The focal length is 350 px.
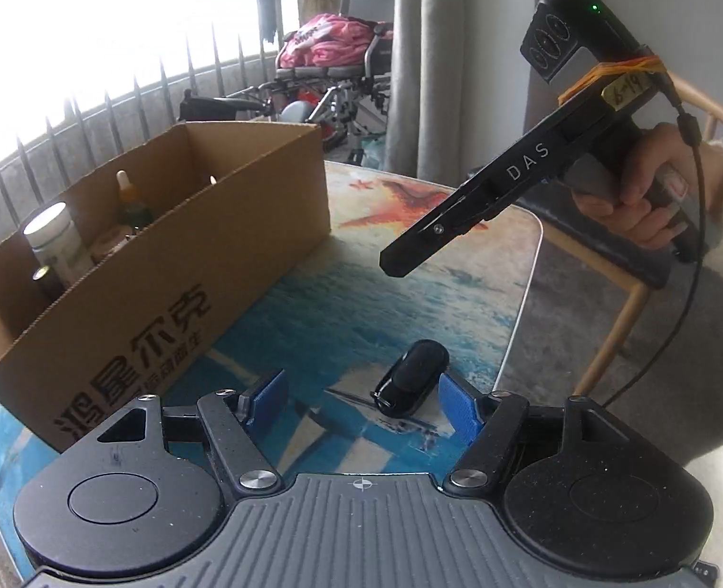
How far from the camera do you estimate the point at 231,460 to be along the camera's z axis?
64 millimetres

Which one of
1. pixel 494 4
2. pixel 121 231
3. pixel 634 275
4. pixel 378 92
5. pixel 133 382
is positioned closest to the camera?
pixel 133 382

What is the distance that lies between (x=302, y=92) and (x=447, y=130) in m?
0.76

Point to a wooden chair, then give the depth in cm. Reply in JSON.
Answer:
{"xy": [615, 255], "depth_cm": 40.0}

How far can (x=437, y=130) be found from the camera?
108.2 cm

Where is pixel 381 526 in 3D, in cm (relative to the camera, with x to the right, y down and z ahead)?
(0.3, 3.9, 5.0)

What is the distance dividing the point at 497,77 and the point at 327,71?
2.065 feet

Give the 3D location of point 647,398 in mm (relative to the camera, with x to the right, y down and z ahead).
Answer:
(781, 291, 703)

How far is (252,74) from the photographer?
5.441 feet

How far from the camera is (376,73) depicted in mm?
1160

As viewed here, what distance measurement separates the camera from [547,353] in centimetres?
78.3

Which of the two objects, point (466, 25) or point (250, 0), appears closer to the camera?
point (466, 25)

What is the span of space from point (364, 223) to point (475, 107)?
3.178 ft

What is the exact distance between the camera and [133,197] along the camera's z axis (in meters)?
0.29

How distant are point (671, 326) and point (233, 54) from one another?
232.6cm

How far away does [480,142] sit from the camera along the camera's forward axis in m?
1.12

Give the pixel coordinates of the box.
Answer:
(140,284)

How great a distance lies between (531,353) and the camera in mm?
786

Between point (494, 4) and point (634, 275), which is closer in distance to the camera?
point (634, 275)
